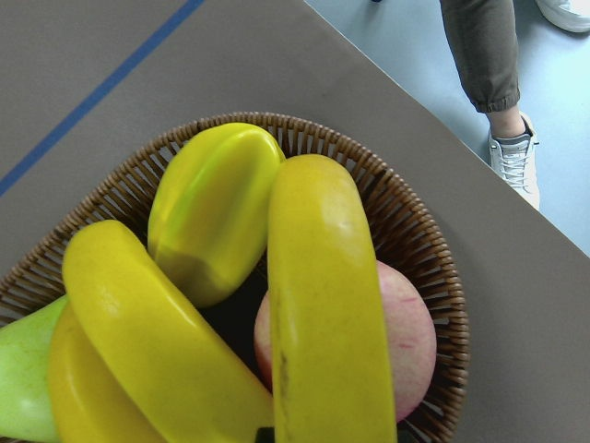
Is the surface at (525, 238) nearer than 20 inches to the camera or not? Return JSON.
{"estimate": true}
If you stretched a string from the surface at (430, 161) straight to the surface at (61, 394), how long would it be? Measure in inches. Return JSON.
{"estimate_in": 9.2}
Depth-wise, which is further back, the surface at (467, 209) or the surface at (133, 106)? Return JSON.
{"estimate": "surface at (133, 106)"}
